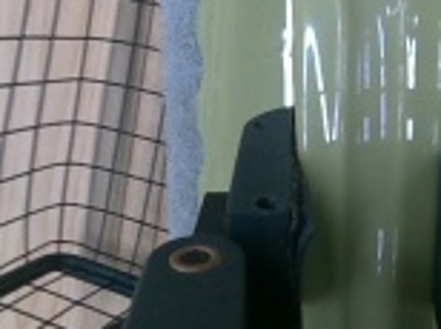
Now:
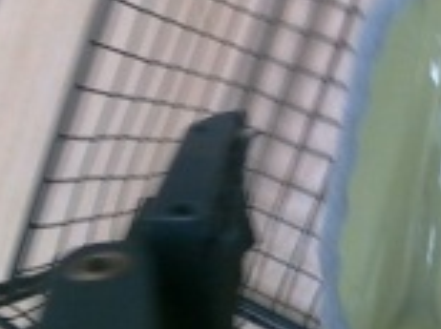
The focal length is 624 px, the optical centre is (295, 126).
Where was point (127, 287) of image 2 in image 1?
on the gripper
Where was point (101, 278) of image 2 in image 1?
on the gripper
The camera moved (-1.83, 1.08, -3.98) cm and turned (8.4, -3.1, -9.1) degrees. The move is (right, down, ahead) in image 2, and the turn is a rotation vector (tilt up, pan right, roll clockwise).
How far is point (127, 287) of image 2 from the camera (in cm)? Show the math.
In image 1: it moves with the camera, so can't triangulate
Depth by eye: about 6.8 cm
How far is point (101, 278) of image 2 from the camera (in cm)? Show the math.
In image 1: it moves with the camera, so can't triangulate
Depth by eye: about 7.0 cm
